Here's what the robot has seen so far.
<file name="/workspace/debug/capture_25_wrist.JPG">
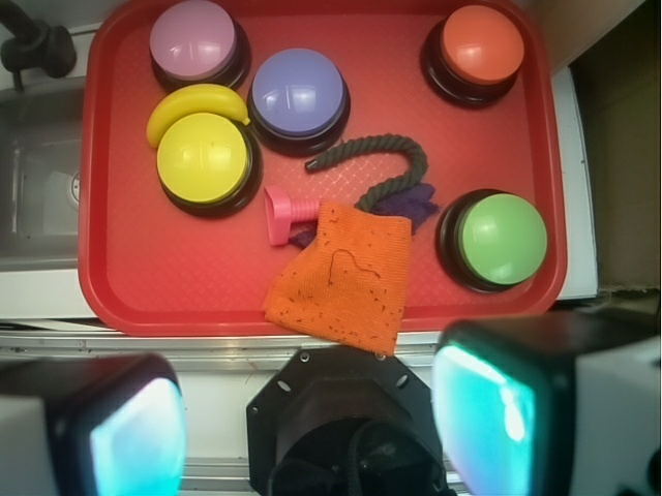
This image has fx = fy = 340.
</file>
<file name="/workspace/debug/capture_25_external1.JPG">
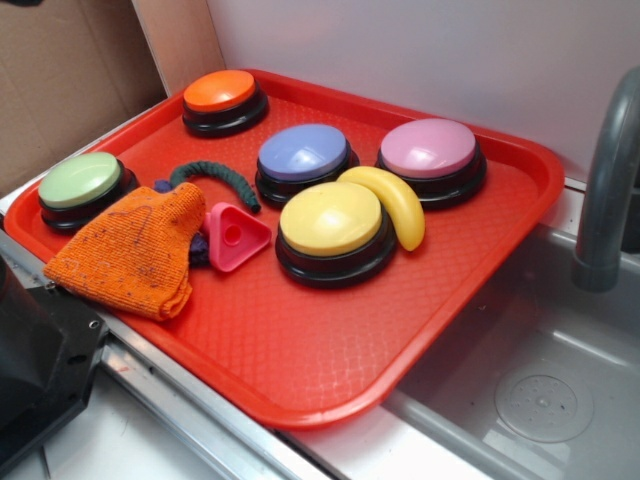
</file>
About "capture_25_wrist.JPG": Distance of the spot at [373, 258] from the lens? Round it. About 0.24 metres.
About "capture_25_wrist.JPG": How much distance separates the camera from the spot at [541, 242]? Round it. About 0.25 metres.
